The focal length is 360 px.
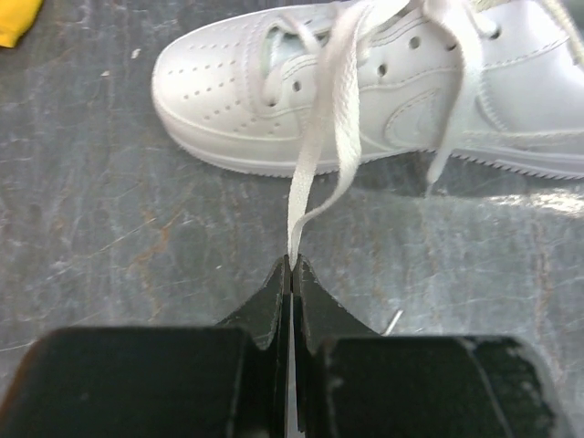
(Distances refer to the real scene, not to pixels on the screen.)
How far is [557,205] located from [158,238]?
0.817 ft

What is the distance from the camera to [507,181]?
8.27 inches

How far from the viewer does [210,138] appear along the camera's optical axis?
19.6 cm

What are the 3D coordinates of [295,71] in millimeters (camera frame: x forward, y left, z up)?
(157, 1, 65)

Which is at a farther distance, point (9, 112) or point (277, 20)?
point (9, 112)

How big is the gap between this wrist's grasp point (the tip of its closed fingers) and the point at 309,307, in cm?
5.7

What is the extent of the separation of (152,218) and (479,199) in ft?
0.690

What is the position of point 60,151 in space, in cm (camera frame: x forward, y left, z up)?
(26.2, 17.5, 5.1)

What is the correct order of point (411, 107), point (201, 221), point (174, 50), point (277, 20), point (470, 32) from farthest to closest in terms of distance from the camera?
point (201, 221), point (174, 50), point (277, 20), point (411, 107), point (470, 32)

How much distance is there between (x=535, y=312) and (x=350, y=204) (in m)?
0.122

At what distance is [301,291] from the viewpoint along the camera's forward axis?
0.106 meters

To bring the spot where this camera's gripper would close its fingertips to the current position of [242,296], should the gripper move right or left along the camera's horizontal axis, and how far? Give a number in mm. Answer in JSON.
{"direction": "left", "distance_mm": 34}

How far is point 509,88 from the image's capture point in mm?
124

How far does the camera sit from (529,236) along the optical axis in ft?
0.674

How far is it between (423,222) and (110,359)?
0.206 metres

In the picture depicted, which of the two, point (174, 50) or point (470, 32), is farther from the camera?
point (174, 50)

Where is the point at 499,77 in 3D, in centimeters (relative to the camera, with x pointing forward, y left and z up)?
(12.1, -6.9, 4.9)

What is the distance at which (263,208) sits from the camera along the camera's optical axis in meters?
0.233

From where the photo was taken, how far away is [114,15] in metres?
0.264

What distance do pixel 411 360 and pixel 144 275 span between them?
240 mm

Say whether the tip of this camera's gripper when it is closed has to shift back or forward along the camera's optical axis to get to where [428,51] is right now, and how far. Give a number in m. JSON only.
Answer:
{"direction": "back", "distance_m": 0.021}

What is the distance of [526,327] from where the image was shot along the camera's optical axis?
202mm

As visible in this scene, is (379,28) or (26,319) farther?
(26,319)

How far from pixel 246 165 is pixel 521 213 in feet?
0.537

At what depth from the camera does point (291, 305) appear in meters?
0.098

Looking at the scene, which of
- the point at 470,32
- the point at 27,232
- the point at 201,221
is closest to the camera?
the point at 470,32

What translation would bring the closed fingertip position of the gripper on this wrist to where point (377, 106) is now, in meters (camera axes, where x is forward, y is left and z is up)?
(0.001, -0.035, 0.066)
